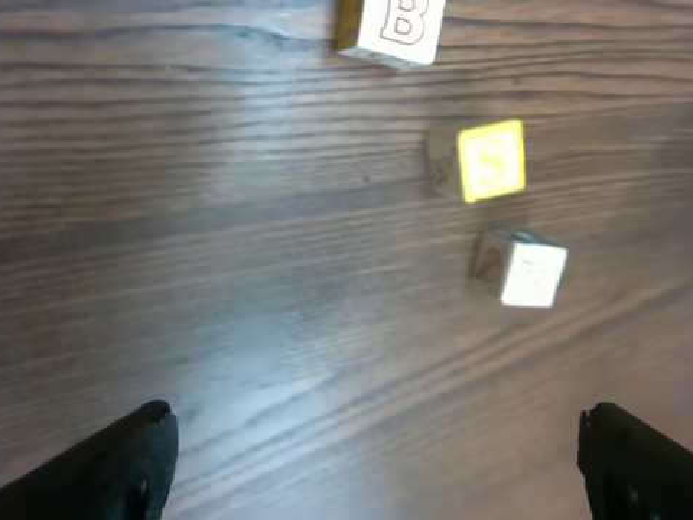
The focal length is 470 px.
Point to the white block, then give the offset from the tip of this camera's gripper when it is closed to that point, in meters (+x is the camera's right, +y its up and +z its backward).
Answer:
(532, 272), offset (0.083, 0.028, -0.121)

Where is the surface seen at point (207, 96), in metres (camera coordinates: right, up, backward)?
(-0.053, 0.062, -0.182)

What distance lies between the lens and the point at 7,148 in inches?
6.67

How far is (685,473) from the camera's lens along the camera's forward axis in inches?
2.47

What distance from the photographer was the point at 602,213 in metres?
0.26

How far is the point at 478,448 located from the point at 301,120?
21.9cm

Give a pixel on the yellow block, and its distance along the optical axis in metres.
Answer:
(494, 158), 0.190 metres

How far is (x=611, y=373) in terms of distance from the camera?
0.30 metres

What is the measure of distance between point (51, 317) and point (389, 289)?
0.14 m

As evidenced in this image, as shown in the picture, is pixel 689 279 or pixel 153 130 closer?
pixel 153 130

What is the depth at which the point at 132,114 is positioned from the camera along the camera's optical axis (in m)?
0.18

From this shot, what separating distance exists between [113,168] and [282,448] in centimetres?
15.4

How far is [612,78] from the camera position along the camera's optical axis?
9.09 inches

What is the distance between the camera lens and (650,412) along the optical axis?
32.4 centimetres

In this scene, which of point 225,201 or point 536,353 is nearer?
point 225,201

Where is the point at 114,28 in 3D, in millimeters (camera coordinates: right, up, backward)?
(-80, 81, -167)

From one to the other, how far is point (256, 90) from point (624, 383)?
0.29 meters

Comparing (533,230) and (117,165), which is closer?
(117,165)

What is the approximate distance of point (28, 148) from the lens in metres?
0.17
